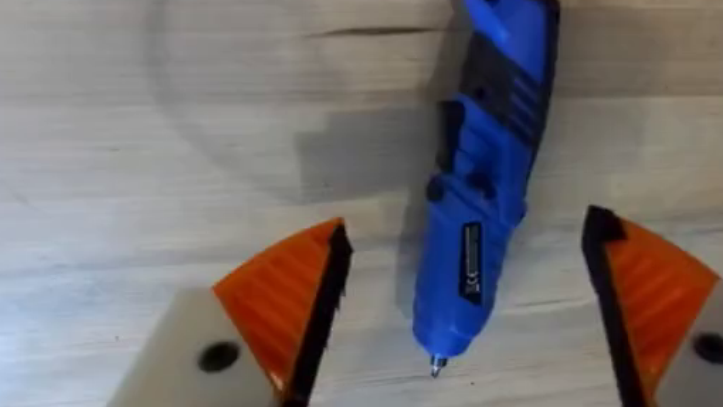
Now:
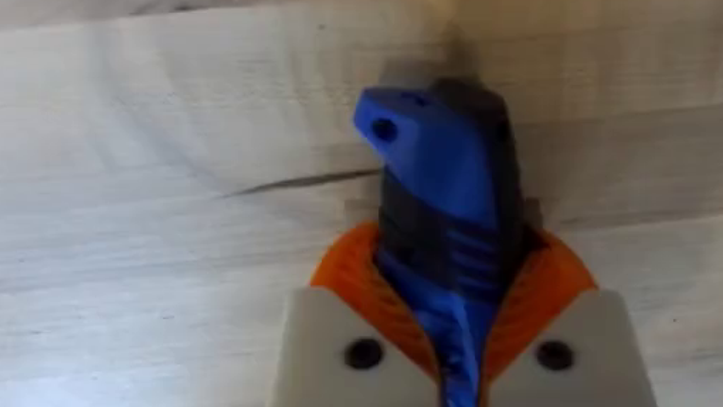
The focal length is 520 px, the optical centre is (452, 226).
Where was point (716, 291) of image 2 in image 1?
[648, 163]
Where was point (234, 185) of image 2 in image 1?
[315, 27]
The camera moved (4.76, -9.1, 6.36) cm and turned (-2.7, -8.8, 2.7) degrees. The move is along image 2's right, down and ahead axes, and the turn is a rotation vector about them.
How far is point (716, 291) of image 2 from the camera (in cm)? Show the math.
Match in image 1: (648, 163)
Lens distortion: small
Corrected for the turn = (648, 163) rotated by (2.7, 8.8, -2.7) degrees = (743, 120)
Parallax in y = 120 - 291 = -171 px
Pixels from centre = 120 - 226 = -106 px
Depth = (focal length * move down - pixels from centre * move ahead) / parallax = (520 * (-9.1) - (-106) * 6.36) / (-171) = (-4732 - (-674.16)) / (-171) = -4057.84 / (-171) = 23.7 cm
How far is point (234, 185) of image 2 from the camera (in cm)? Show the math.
Match in image 1: (315, 27)
Lens distortion: small
Corrected for the turn = (315, 27) rotated by (2.7, 8.8, -2.7) degrees = (386, 10)
Parallax in y = 10 - 185 = -175 px
Pixels from centre = 10 - 226 = -216 px
Depth = (focal length * move down - pixels from centre * move ahead) / parallax = (520 * (-9.1) - (-216) * 6.36) / (-175) = (-4732 - (-1373.76)) / (-175) = -3358.24 / (-175) = 19.2 cm
